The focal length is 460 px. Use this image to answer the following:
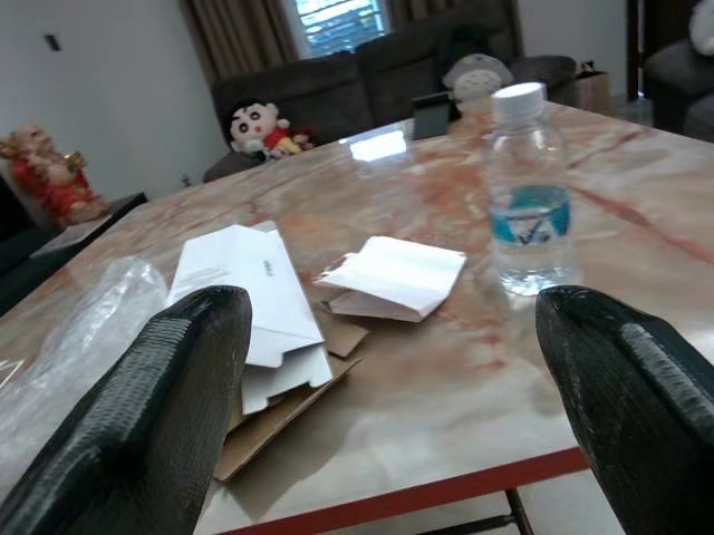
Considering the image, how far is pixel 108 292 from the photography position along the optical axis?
35.1 centimetres

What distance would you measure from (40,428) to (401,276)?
264mm

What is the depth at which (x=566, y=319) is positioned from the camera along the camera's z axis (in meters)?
0.09

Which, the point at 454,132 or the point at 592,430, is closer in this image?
the point at 592,430

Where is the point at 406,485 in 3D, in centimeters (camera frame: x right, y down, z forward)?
(2.3, 10.4, 21.7)

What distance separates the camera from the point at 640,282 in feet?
0.96

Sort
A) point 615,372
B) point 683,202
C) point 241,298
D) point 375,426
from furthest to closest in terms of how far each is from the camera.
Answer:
1. point 683,202
2. point 375,426
3. point 241,298
4. point 615,372

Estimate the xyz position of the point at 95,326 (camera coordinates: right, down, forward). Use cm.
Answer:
(-18.8, 4.0, 32.1)

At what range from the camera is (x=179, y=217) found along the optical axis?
0.80 meters

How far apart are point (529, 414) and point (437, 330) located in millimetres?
93

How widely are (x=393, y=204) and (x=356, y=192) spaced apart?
99 millimetres

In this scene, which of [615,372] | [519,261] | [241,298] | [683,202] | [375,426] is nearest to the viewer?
[615,372]

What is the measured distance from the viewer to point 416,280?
1.147 feet

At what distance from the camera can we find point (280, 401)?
27.4cm

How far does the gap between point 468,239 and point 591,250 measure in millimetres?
106

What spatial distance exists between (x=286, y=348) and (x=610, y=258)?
0.790 feet

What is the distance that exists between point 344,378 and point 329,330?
0.05 m

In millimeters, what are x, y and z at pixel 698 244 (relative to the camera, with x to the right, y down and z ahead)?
(238, -18, 311)

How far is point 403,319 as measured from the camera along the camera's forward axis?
1.017 feet

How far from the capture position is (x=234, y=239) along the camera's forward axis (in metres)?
0.47

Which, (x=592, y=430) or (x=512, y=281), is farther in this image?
(x=512, y=281)

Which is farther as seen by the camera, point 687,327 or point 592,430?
point 687,327

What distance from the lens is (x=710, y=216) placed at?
0.34 meters
